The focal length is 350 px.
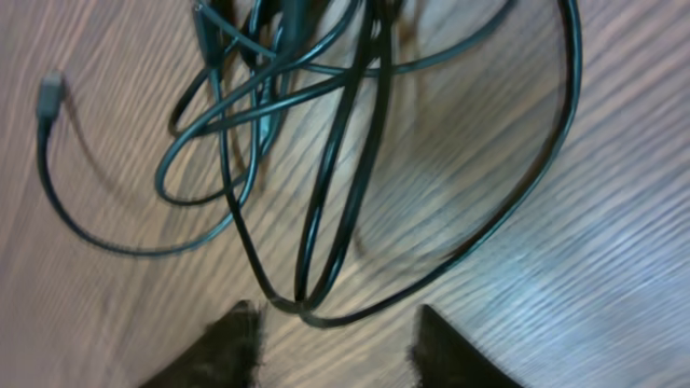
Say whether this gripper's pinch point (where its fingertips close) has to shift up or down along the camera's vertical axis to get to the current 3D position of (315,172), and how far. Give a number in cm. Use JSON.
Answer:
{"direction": "up", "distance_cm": 4.6}

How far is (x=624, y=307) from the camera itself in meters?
0.19

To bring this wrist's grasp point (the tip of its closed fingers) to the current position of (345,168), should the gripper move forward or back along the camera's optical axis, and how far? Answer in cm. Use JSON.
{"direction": "forward", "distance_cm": 10.4}

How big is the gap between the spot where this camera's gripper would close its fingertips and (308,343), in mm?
170

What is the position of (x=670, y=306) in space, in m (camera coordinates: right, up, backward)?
(0.173, -0.060, -0.182)

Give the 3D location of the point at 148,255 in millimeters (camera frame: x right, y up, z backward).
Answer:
(-142, -47, -255)

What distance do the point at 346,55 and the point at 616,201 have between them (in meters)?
0.15

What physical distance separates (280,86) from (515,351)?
0.21 metres

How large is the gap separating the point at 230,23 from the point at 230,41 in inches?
0.42

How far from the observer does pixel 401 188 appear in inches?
7.67

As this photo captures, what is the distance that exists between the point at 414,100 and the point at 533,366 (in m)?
0.18

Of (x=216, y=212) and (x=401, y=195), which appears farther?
(x=216, y=212)

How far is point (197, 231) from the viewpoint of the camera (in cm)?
23.7

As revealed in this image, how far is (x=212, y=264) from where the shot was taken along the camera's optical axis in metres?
0.24

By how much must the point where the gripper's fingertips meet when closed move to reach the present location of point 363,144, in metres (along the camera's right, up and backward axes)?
(0.012, 0.061, -0.097)

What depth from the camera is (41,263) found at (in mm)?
285

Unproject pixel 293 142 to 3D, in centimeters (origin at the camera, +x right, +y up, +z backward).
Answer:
(-2.7, 2.8, -20.1)

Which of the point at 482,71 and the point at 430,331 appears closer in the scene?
the point at 430,331

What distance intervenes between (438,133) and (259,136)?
99 millimetres

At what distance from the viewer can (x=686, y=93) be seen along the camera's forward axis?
0.15 m

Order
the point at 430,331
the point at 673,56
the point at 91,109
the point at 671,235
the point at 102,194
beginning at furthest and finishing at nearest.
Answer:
the point at 102,194, the point at 91,109, the point at 671,235, the point at 673,56, the point at 430,331

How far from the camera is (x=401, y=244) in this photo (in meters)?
0.21

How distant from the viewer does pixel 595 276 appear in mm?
186

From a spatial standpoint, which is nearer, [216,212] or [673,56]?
[673,56]

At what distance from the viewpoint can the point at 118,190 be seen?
0.24 m

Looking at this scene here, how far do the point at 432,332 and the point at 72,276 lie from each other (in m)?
0.32

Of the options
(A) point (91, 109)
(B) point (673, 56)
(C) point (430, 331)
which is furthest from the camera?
(A) point (91, 109)
